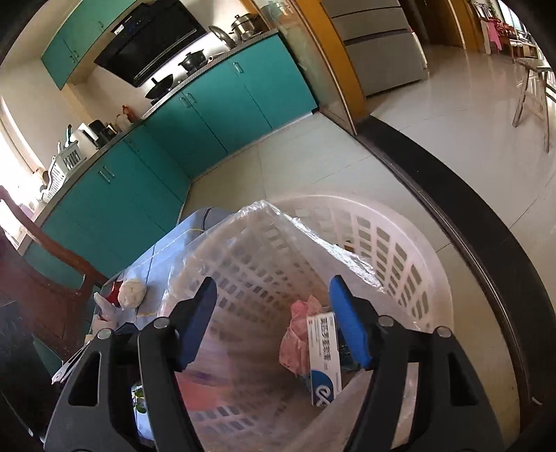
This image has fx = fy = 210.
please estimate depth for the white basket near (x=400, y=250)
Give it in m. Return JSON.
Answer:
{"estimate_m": 0.16}
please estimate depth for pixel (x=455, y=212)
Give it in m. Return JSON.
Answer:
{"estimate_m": 0.55}
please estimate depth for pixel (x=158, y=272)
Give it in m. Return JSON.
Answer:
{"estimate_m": 0.38}
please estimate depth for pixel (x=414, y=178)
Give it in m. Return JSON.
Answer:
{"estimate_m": 0.73}
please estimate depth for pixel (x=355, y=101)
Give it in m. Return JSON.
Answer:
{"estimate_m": 1.07}
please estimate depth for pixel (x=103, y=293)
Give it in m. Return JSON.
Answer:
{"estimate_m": 0.44}
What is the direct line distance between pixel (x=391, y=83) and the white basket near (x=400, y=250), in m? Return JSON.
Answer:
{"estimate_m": 1.84}
